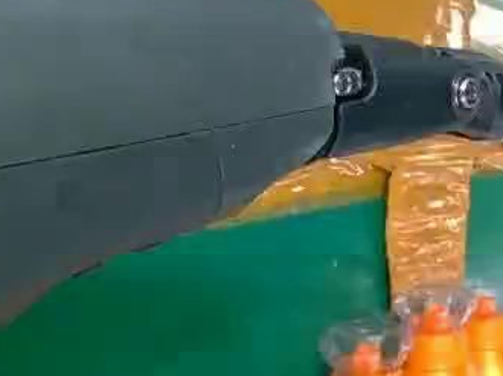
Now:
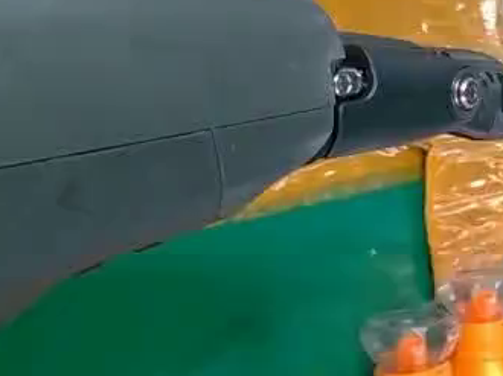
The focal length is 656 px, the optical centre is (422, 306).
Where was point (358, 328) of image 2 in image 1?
[318, 335]
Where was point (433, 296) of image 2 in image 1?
[390, 308]
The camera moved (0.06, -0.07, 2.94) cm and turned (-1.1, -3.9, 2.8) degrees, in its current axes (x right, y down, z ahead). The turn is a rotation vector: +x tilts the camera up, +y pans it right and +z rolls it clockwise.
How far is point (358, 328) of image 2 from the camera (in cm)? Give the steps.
In image 1: (318, 335)
Lens distortion: small
With the camera's turn undone = (318, 335) rotated by (1.1, 3.9, -2.8) degrees = (365, 326)
Shift in x = 365 - 358 = 7 px, too small to triangulate
Depth by eye ≈ 41.3 cm
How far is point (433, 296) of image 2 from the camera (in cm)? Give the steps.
In image 1: (390, 308)
Lens distortion: small
With the camera's turn undone = (390, 308) rotated by (1.1, 3.9, -2.8) degrees = (434, 296)
Shift in x = 434 - 433 = 1 px, too small to triangulate
Depth by eye ≈ 48.4 cm
